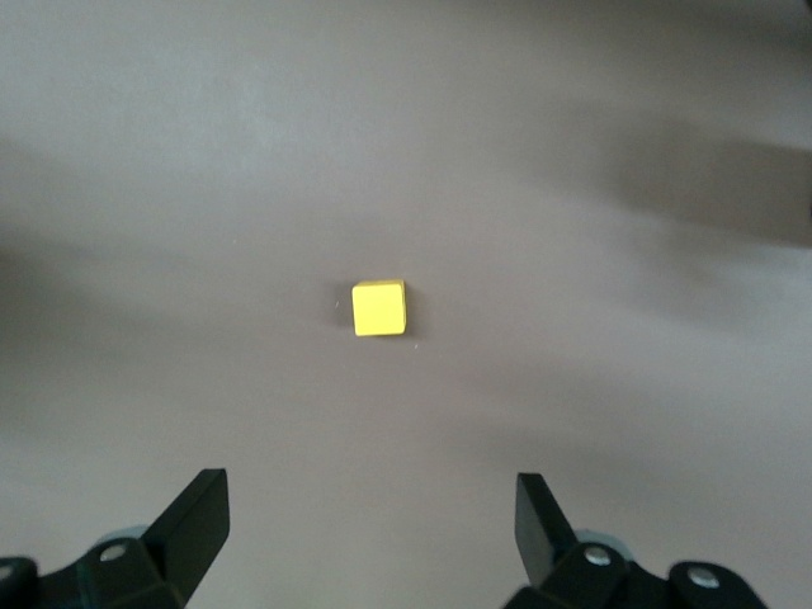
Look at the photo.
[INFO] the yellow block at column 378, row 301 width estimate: 5.3 cm
